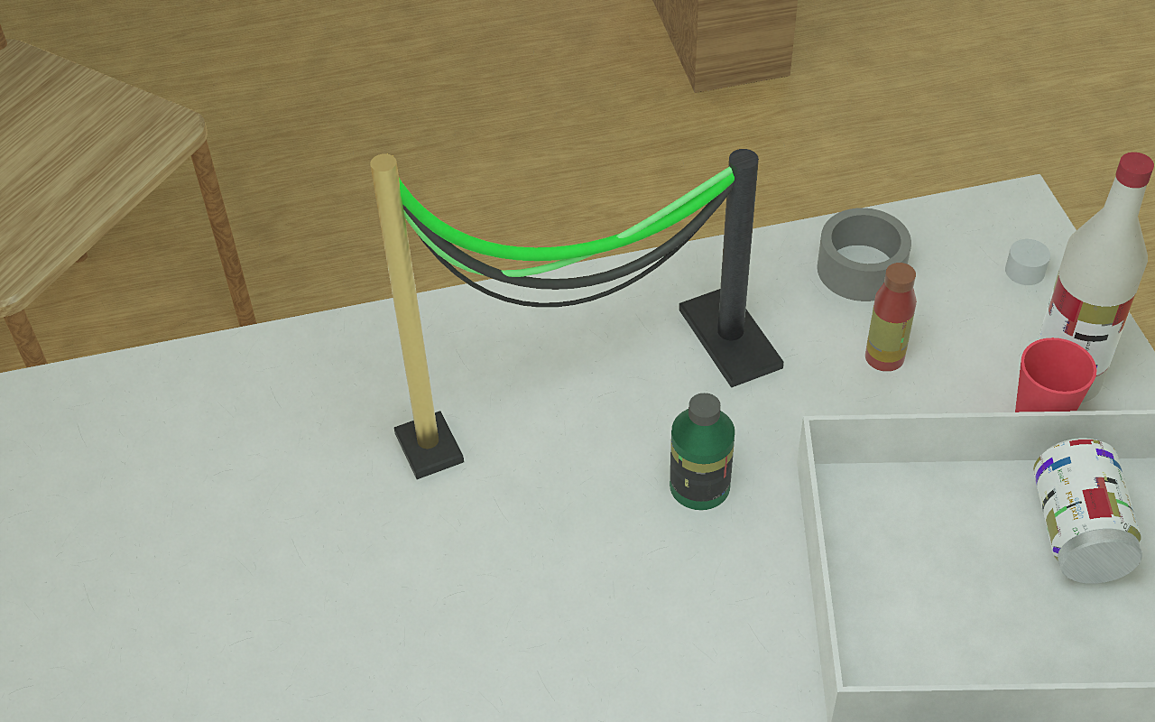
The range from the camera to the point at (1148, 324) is 2.54 meters.
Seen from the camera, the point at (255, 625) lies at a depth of 1.46 meters.
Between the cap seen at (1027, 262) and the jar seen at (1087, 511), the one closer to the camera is the jar.
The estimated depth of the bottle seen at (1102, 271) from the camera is 1.47 meters.
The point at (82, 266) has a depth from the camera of 2.69 meters.
